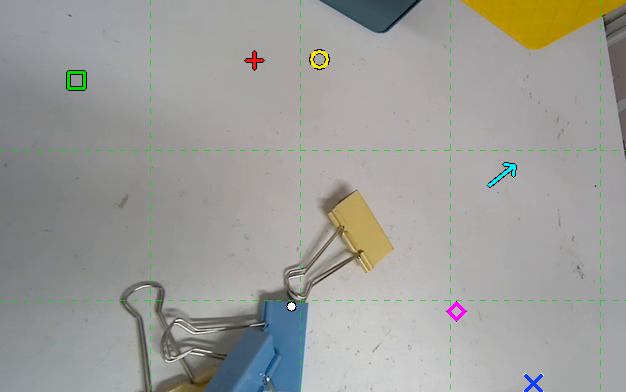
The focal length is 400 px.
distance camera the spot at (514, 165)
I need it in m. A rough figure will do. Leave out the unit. 0.43
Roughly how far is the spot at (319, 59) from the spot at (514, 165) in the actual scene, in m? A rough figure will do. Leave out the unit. 0.25
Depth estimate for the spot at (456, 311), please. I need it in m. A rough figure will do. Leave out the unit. 0.34
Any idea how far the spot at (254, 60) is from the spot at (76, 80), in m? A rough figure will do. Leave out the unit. 0.11
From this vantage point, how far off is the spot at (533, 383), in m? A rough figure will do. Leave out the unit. 0.36
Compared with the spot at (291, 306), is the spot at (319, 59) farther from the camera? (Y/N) Y
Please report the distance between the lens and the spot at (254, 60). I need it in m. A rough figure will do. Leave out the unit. 0.30
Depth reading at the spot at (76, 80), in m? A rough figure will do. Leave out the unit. 0.25
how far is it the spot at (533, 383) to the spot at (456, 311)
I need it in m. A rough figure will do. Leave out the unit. 0.12
